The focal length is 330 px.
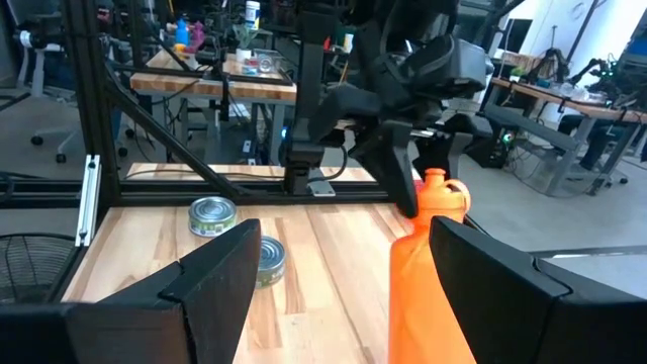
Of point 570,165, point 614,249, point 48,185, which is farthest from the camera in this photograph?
point 570,165

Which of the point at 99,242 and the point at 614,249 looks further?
the point at 614,249

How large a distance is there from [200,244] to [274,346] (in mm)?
232

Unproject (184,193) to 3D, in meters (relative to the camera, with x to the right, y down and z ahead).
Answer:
(-0.279, 0.027, 0.664)

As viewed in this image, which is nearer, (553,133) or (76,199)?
(76,199)

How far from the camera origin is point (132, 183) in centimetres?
66.2

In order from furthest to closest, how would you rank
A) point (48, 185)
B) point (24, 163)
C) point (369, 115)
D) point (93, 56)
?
point (24, 163)
point (48, 185)
point (93, 56)
point (369, 115)

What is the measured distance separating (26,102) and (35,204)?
3.58 metres

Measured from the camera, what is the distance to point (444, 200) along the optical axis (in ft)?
0.86

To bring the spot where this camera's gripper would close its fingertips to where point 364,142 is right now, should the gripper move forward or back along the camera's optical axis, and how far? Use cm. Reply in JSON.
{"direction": "forward", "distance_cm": 16.7}

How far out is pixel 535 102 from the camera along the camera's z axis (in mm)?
3526

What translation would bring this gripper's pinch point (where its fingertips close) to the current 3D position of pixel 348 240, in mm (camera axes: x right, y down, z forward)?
(39, 96, 522)

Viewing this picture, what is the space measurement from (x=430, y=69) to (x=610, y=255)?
2895 millimetres

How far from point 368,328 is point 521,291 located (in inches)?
17.13

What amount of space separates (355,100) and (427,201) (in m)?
0.10

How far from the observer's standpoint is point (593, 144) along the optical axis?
3.10 metres

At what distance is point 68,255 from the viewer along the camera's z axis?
1.718ft

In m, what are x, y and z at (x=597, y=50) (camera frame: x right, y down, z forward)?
(2.961, -1.397, 3.492)

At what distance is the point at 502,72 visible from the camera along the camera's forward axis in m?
3.54

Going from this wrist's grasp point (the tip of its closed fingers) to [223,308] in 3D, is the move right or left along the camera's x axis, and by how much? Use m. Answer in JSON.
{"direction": "left", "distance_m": 0.033}

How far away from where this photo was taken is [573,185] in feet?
10.60

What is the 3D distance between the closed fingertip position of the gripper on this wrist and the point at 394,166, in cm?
17.4

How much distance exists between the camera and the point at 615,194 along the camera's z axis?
130.97 inches

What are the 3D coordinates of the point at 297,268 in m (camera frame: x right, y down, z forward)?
(-0.041, 0.145, 0.543)

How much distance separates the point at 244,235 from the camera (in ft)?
0.29

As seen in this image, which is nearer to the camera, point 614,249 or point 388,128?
point 388,128

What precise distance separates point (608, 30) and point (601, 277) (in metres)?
2.86
